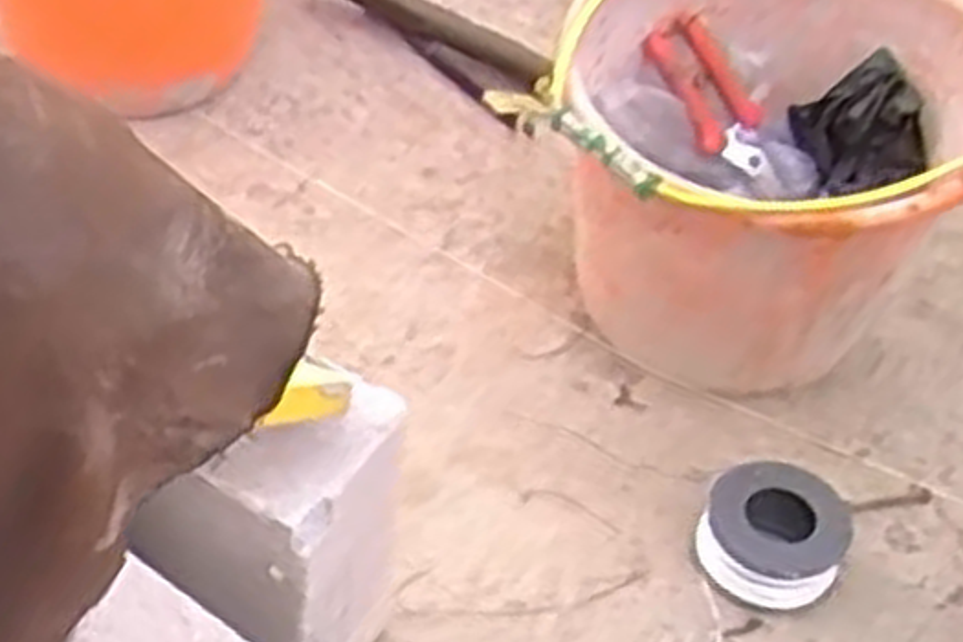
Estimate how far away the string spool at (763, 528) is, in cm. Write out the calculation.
Edges: (693, 537), (852, 537)
Physical span: about 9.9 cm
Apparent span = 852 - 693 = 159 px
Focal length: about 1430 px
Distance from the camera = focal length * physical span / apparent span = 1430 * 9.9 / 159 = 89.0 cm
